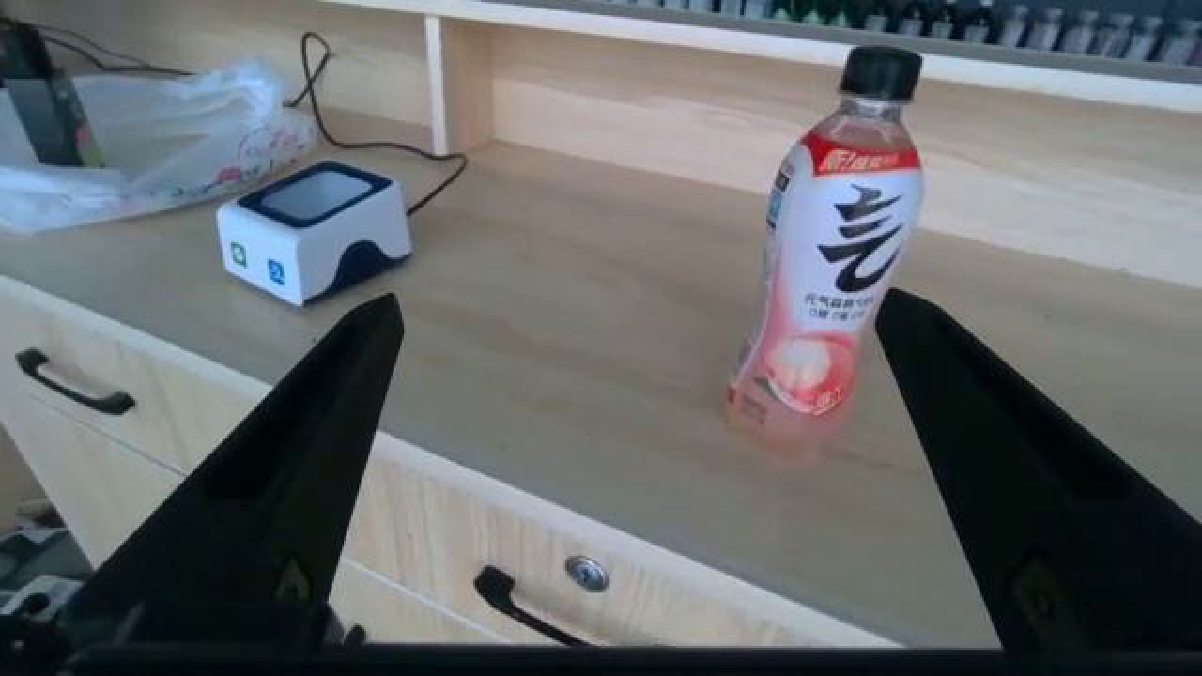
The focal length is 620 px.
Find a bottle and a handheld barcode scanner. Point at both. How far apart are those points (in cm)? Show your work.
Bottle: pixel (846, 199), depth ~ 24.4 cm
Handheld barcode scanner: pixel (201, 601), depth ~ 6.0 cm
Offset across the image ~ 16.0 cm
Depth offset = 24.4 - 6.0 = 18.4 cm
Total distance = sqrt(offset across the image**2 + depth offset**2) = sqrt(16.0**2 + 18.4**2) = 24.4 cm
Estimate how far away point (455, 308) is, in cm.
44.0
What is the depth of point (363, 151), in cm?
73.3
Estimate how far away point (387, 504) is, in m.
0.36
